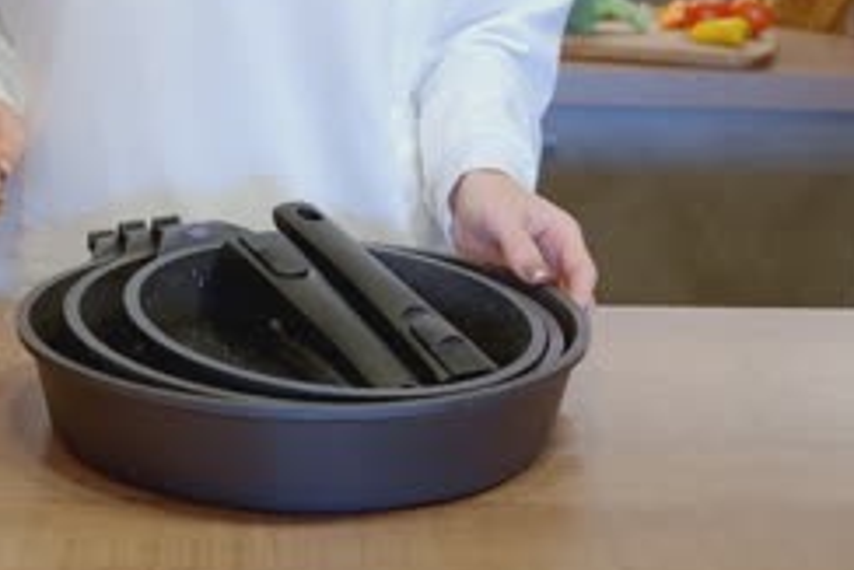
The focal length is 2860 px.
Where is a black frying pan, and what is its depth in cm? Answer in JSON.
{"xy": [292, 424], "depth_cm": 133.1}
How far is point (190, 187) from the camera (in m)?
1.83
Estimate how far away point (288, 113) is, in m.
1.83
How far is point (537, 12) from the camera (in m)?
1.86
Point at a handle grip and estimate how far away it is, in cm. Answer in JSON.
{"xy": [383, 298], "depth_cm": 142.7}
